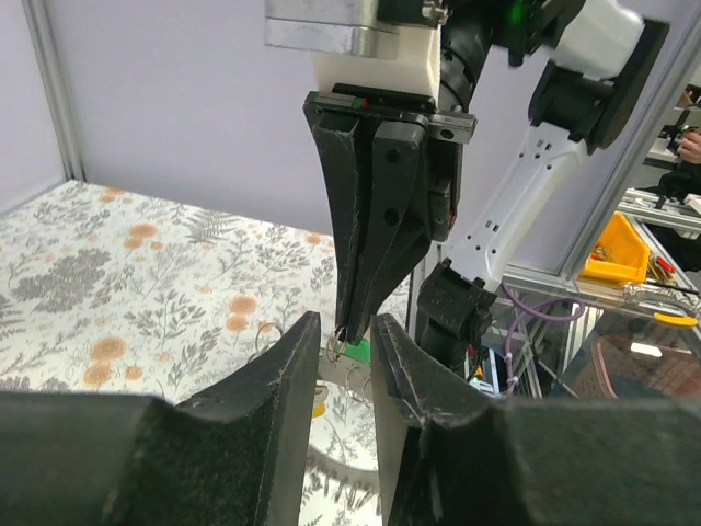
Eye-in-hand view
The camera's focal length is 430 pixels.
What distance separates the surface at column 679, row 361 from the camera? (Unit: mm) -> 694mm
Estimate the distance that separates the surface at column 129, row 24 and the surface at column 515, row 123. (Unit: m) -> 0.675m
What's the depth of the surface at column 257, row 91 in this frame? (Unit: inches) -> 29.4in
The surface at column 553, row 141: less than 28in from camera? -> yes
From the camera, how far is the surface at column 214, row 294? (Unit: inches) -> 25.2in
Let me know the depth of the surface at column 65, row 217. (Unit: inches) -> 29.2in
